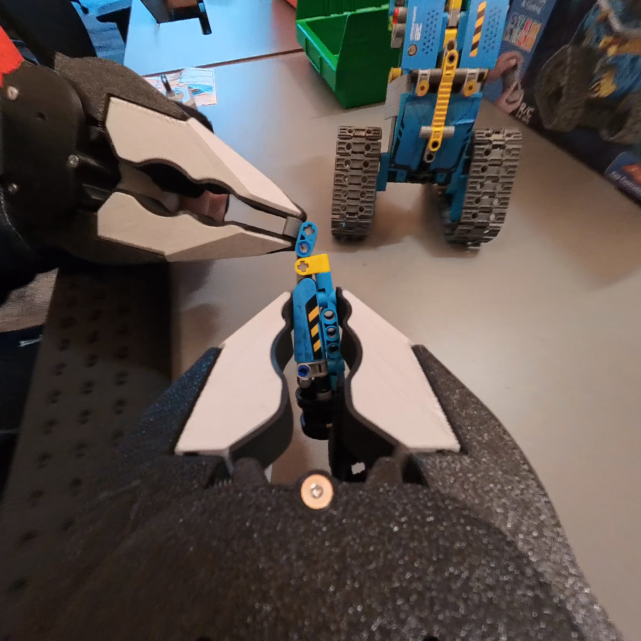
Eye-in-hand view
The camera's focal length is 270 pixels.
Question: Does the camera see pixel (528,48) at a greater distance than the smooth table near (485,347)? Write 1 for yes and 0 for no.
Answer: 1

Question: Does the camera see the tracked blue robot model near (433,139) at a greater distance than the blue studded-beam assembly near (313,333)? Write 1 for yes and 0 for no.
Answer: 1

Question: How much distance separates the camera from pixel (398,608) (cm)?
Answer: 3.9 centimetres

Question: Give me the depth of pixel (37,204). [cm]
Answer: 13.8 centimetres

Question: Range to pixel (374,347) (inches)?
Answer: 3.7 inches

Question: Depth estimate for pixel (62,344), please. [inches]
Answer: 8.4 inches

